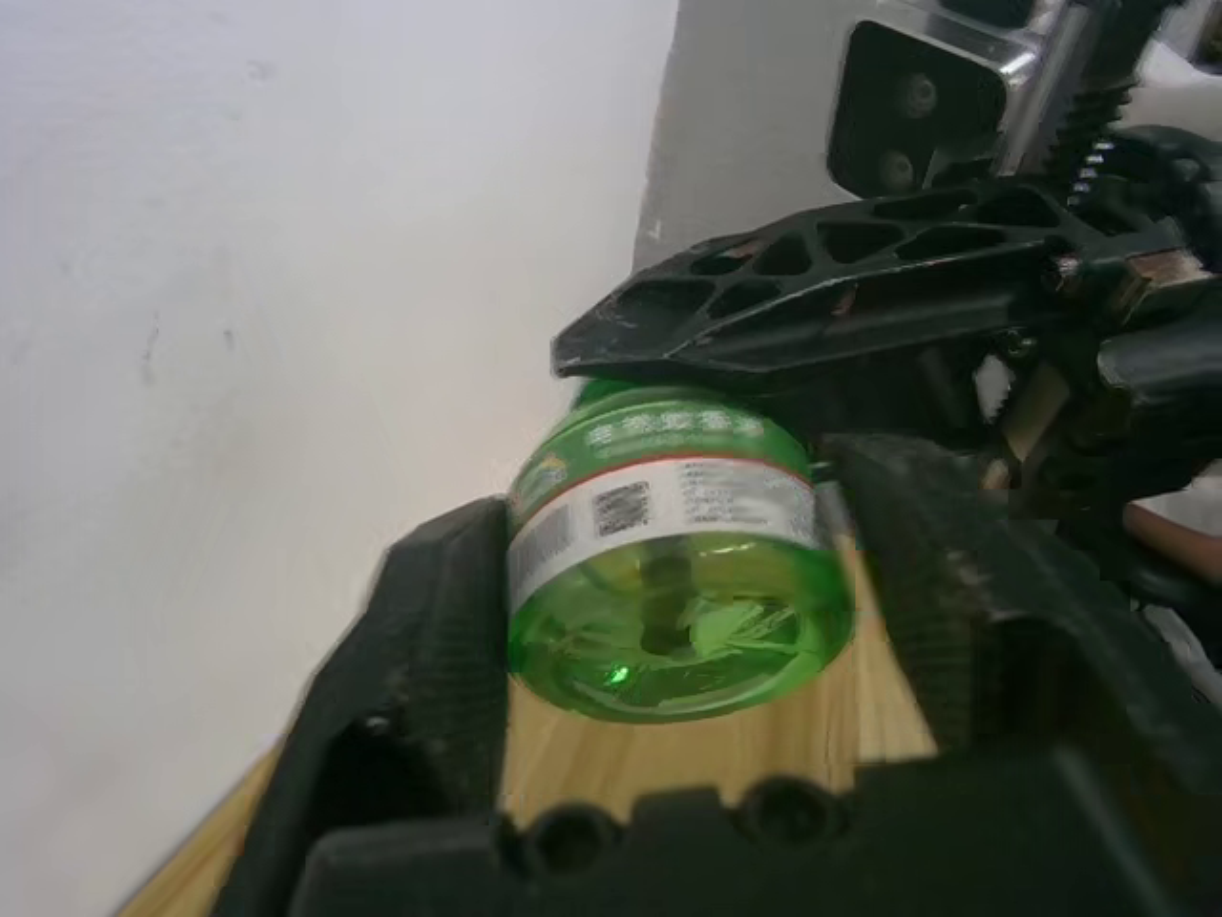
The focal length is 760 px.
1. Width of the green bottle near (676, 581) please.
39 mm
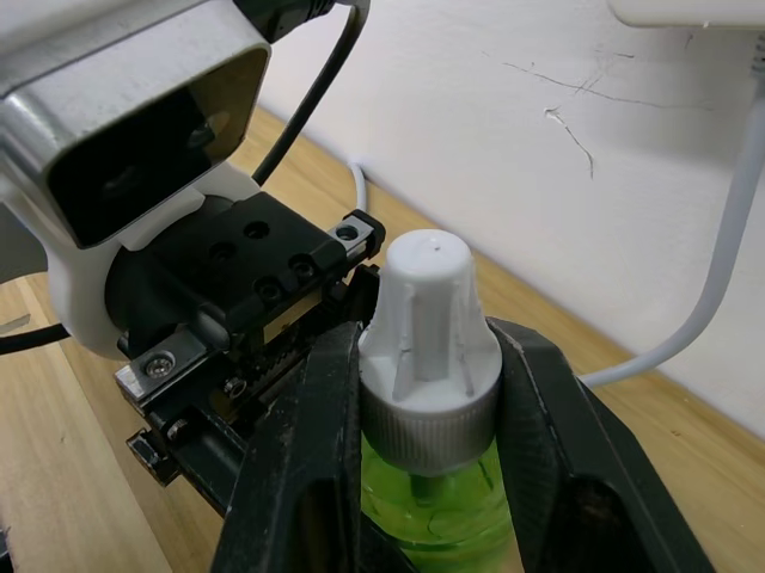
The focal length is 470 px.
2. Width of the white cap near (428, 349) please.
24 mm
